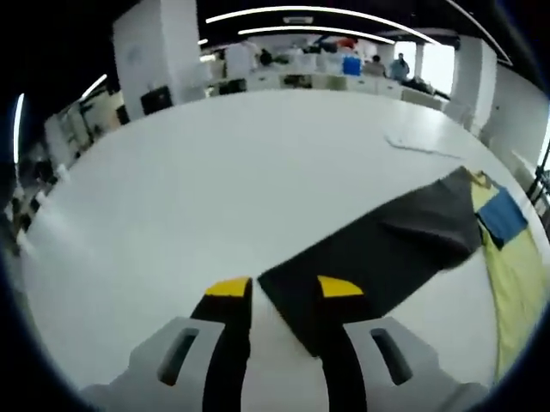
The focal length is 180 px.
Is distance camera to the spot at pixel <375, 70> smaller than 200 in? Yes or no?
yes
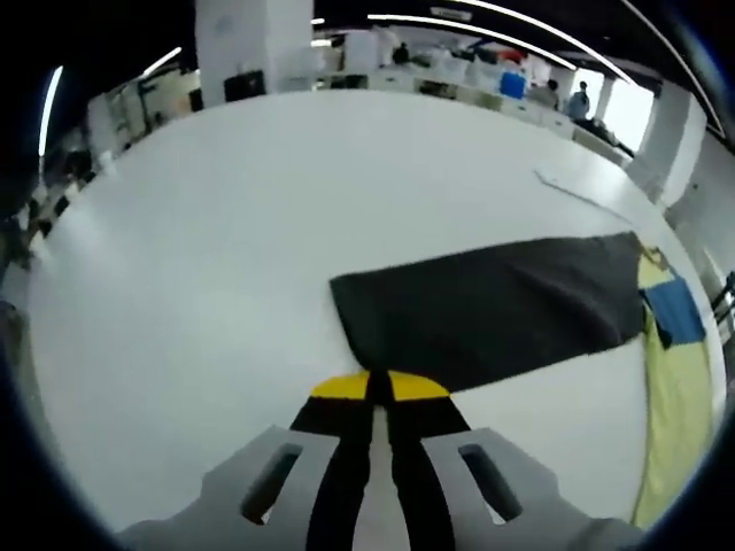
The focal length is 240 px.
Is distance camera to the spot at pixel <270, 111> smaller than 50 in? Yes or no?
yes
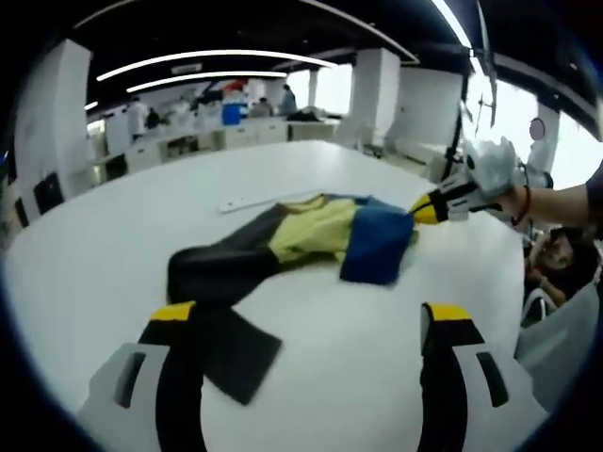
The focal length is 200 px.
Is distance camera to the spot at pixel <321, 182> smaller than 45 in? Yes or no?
yes
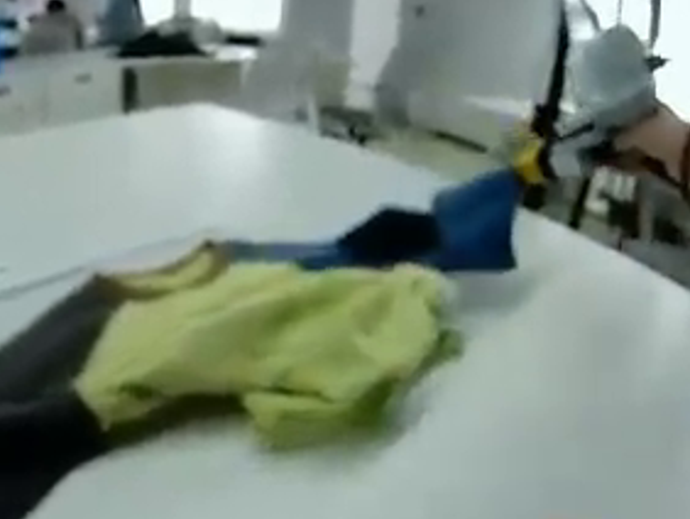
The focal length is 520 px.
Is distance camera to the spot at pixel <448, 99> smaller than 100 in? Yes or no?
no
